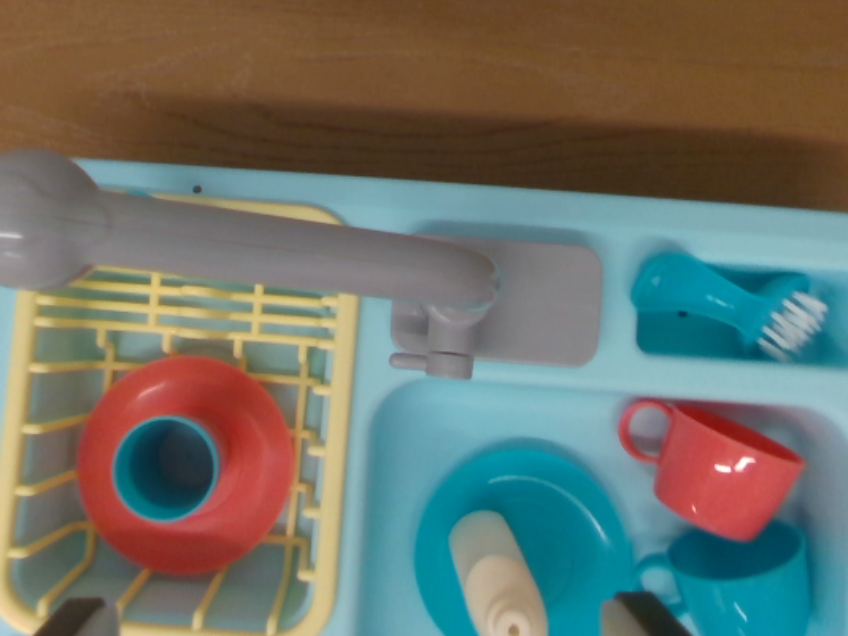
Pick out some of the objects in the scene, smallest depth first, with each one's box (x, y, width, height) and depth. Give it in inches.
1. red cup: [618, 399, 187, 143], 16.2 in
2. blue scrub brush: [632, 253, 195, 108], 16.3 in
3. blue cup: [113, 417, 108, 106], 17.1 in
4. red bowl: [76, 356, 219, 220], 17.5 in

